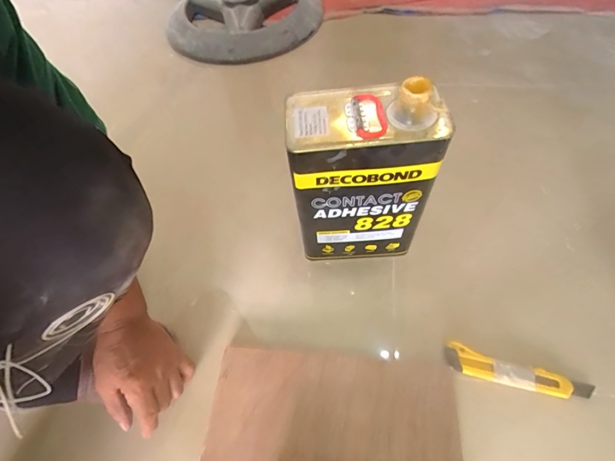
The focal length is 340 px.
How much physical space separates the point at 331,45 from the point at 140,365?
110.8cm

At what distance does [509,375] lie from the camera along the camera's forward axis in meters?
0.413

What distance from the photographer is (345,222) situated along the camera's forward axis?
1.407 feet

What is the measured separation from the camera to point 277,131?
732mm

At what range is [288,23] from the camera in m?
0.853

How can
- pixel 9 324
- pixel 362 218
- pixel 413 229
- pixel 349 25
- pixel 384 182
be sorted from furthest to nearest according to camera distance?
pixel 349 25, pixel 413 229, pixel 362 218, pixel 384 182, pixel 9 324

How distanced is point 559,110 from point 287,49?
62.3 cm

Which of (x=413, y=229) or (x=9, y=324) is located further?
(x=413, y=229)

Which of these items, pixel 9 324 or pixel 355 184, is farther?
pixel 355 184

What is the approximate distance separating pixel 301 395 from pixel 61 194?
0.352 m

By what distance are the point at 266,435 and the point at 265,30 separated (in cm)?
87.0

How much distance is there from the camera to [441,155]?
0.337m

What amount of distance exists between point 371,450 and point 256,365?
16.7 cm

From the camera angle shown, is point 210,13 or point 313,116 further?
point 210,13

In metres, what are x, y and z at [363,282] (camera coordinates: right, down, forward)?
(0.086, 0.079, 0.513)

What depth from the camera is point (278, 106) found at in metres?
0.731

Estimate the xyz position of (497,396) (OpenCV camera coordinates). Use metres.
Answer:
(0.235, 0.205, 0.414)

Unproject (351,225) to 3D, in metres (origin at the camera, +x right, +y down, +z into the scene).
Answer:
(0.057, -0.007, 0.437)

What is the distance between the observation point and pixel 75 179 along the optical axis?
6.89 inches

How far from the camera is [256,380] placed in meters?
0.428

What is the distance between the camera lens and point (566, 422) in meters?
0.392

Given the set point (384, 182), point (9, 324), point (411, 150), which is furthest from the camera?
point (384, 182)

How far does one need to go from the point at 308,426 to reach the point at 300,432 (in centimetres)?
1.1
